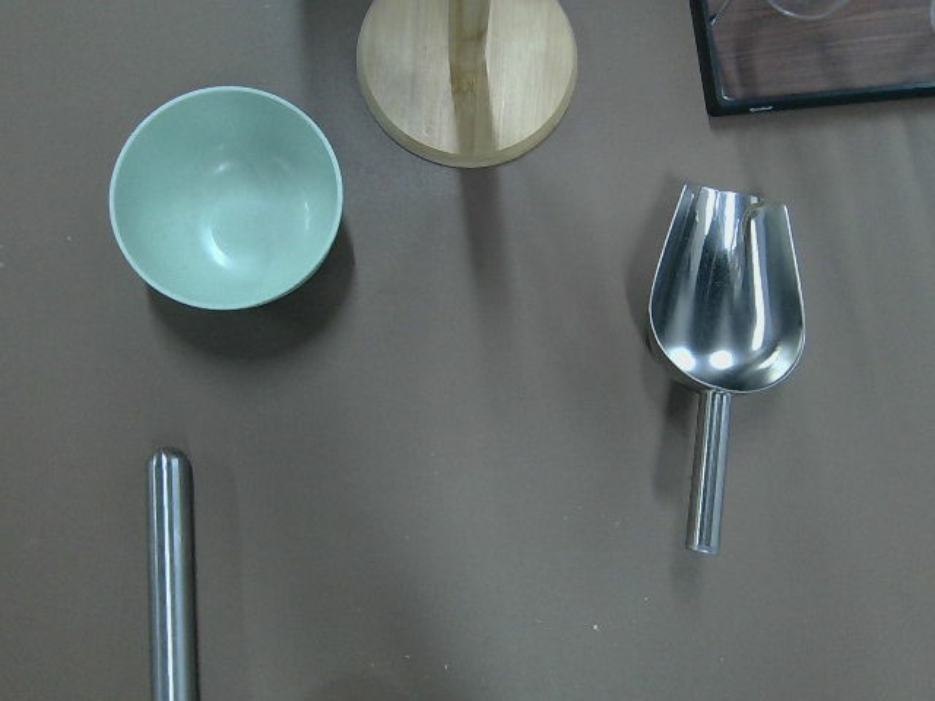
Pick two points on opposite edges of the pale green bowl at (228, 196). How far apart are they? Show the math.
Real size ≈ 13.4 cm
Opposite edges: (110, 197), (342, 197)
Apparent size = 342 - 110 = 232 px
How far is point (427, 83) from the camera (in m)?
0.454
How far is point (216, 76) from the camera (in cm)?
46.0
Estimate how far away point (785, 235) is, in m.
0.433
